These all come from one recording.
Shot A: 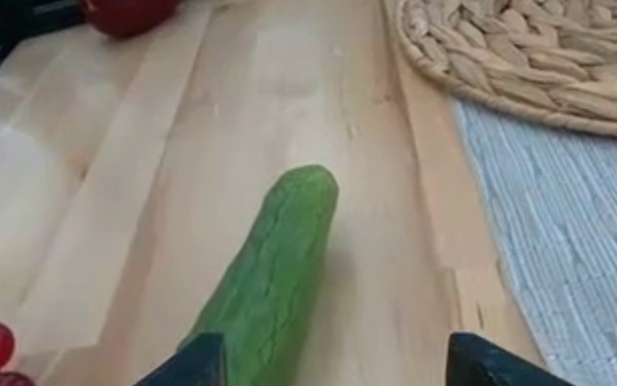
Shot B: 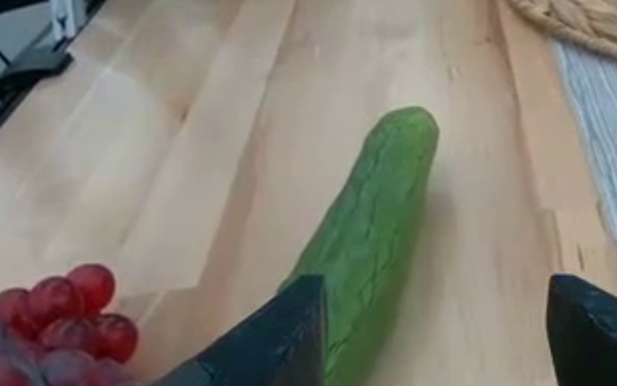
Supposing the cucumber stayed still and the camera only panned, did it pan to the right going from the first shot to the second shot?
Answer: no
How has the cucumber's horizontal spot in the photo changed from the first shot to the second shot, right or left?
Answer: right
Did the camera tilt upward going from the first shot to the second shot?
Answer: no
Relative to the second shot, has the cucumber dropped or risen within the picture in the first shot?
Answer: dropped
